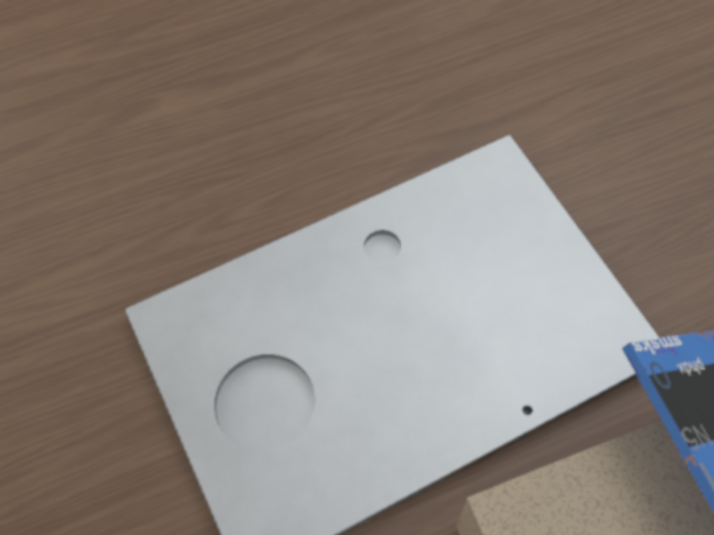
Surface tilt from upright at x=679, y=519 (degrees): 90 deg
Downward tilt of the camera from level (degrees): 62 deg
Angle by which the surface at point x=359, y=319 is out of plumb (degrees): 90 deg
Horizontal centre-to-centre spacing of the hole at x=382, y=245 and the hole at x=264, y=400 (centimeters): 9 centimetres
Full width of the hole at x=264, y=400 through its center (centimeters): 4 centimetres
